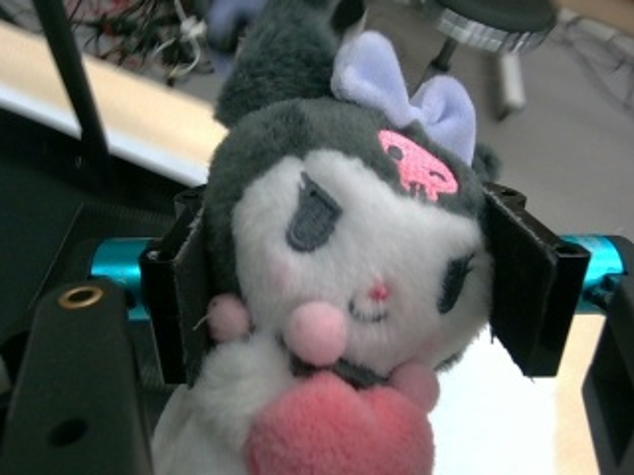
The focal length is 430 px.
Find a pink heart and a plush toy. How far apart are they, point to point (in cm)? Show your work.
Pink heart: at (333, 430), depth: about 6.7 cm
Plush toy: at (341, 218), depth: about 8.2 cm
Offset across the image: about 3.4 cm
Depth offset = 8.2 - 6.7 = 1.5 cm
Straight-line distance = sqrt(offset across the image^2 + depth offset^2) = sqrt(3.4^2 + 1.5^2) = 3.7 cm
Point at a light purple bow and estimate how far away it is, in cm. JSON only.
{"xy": [367, 80], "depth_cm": 9.7}
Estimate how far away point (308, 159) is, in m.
0.09
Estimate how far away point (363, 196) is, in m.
0.08
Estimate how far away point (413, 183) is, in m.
0.09
